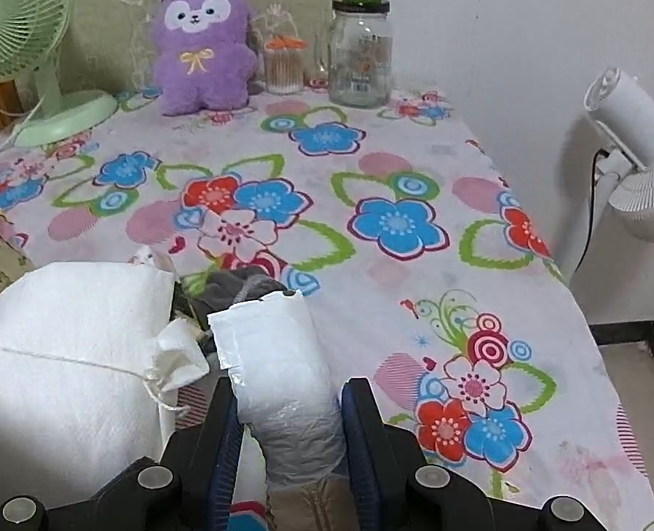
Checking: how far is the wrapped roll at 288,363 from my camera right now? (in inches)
about 4.6 inches
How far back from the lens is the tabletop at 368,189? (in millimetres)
about 398 millimetres
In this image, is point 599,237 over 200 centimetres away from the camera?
no
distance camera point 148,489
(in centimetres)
about 7.1 centimetres
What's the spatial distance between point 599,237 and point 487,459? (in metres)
about 0.884 metres
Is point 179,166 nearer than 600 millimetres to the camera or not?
yes
